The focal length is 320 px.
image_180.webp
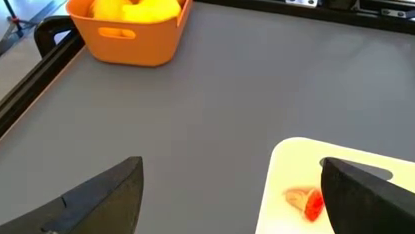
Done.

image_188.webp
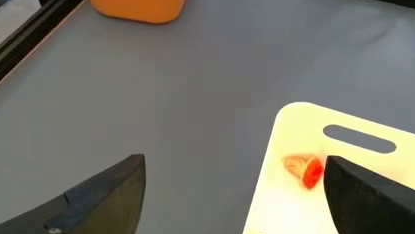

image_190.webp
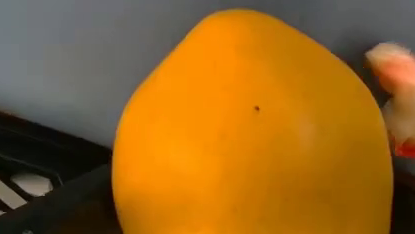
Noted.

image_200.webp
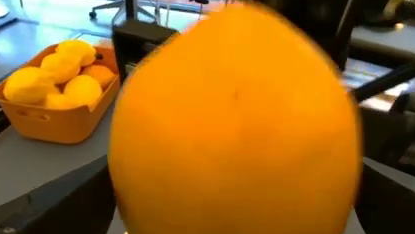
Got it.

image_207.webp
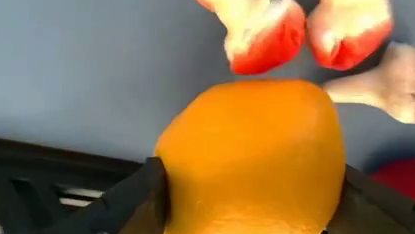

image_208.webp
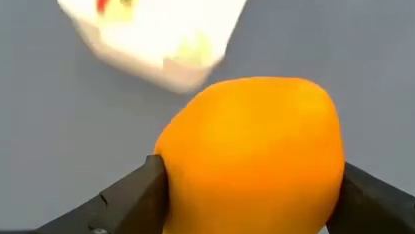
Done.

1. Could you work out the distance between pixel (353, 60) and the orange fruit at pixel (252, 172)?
~330mm
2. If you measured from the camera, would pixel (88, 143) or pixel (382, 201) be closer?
It's pixel (382, 201).
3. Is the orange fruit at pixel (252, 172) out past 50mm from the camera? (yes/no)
Yes.
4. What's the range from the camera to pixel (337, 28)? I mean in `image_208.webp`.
373mm from the camera.
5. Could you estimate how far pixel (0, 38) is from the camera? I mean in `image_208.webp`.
304mm or so.
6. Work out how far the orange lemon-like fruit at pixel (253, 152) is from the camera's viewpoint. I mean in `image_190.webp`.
Estimated at 65mm.
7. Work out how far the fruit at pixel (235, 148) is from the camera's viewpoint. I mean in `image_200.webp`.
70mm from the camera.
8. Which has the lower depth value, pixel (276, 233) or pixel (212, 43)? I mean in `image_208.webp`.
Pixel (276, 233) is closest.
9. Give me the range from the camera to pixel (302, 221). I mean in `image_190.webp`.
Its depth is about 65mm.
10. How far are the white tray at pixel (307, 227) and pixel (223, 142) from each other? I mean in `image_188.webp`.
Roughly 111mm.
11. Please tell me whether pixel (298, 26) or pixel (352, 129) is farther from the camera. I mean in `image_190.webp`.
Pixel (298, 26) is more distant.
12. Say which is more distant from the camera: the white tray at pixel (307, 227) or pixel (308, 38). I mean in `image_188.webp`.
Pixel (308, 38) lies farther out.
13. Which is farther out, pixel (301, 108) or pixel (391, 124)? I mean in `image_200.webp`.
The more distant is pixel (391, 124).
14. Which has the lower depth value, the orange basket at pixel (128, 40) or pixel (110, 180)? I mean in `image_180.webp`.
Pretty sure it's pixel (110, 180).
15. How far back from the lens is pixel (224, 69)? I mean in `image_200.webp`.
74mm, roughly.
